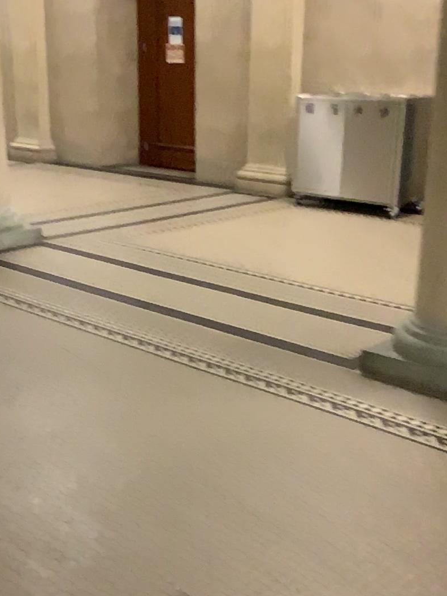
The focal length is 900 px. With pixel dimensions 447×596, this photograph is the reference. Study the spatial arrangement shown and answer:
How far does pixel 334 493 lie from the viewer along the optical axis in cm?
310

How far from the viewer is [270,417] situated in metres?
3.77

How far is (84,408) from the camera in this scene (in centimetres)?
380

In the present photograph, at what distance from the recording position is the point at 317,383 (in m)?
4.19

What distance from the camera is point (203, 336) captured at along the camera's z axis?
480 cm

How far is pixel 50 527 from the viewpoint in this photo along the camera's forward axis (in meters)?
2.83

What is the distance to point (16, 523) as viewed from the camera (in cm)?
285

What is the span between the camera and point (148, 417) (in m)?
3.73

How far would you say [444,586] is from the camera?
2.55 metres
